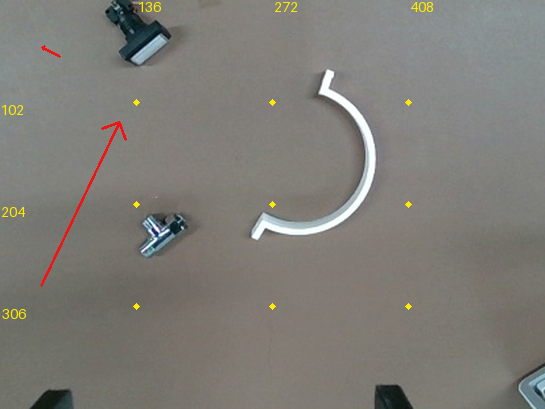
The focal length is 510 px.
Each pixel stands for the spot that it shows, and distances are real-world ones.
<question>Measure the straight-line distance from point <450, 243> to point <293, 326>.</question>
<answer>8.0 in</answer>
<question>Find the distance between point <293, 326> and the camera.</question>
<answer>23.6 in</answer>
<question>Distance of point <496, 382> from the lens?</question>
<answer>24.1 in</answer>
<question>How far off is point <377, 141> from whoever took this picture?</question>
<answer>21.8 in</answer>
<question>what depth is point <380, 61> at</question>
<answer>21.1 in</answer>
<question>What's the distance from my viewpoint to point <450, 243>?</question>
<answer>22.7 in</answer>
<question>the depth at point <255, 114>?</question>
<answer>21.5 in</answer>
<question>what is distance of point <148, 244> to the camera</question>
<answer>22.1 in</answer>
